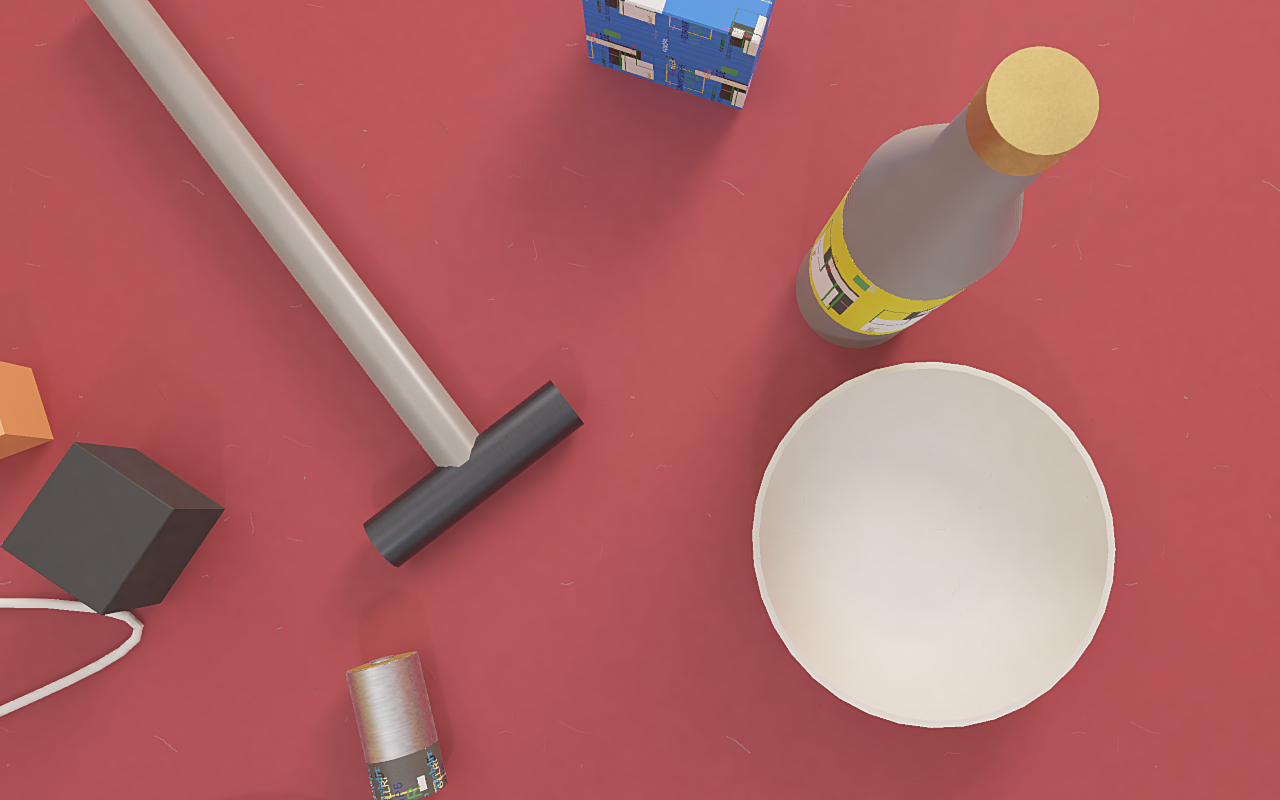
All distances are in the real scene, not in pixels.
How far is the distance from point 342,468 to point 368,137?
16.7 cm

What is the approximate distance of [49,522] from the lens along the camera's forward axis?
0.429 m

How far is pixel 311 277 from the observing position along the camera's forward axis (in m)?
0.470

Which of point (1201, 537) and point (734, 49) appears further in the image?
point (1201, 537)

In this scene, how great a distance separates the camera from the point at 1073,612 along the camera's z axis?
447 mm

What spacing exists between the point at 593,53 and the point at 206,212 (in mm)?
209

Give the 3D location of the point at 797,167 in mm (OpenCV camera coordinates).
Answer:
(79, -117, 501)

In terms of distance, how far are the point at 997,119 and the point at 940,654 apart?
282 millimetres

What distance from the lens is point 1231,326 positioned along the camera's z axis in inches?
19.36

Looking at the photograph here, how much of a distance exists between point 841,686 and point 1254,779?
0.210 meters

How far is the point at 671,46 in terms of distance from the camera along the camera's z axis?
0.460 metres

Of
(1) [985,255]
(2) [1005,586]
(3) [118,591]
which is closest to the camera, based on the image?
(1) [985,255]

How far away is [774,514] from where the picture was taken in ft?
1.494

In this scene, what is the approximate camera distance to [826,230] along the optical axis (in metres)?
0.417

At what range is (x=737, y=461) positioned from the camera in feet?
1.591

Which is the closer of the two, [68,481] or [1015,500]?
[68,481]

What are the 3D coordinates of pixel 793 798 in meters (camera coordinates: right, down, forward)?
(0.072, 0.188, 0.468)
